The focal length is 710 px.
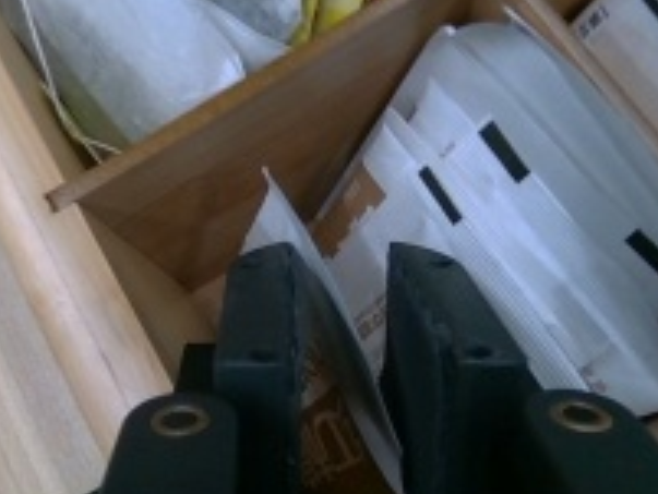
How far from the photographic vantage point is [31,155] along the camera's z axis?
9.9cm

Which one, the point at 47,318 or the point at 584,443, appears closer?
the point at 584,443

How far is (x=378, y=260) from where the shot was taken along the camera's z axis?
0.102m

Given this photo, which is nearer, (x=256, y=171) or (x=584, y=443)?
(x=584, y=443)

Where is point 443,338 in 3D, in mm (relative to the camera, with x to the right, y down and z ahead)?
(12, 10, 77)

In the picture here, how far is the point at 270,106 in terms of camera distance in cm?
10.5

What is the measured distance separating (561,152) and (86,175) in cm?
6.7

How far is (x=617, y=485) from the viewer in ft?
0.193

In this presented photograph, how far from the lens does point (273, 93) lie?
0.103 meters

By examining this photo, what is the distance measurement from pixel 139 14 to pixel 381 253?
0.179 ft

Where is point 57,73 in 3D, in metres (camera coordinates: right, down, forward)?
(-0.048, -0.030, 0.121)

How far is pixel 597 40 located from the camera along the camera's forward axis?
107mm

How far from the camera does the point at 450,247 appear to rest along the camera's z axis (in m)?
0.111

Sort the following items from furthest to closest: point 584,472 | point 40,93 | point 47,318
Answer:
point 40,93 > point 47,318 > point 584,472

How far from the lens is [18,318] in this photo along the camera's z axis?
16.9 centimetres

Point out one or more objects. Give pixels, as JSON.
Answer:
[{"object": "white tea sachet", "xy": [329, 351]}]

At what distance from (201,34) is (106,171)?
1.18 inches
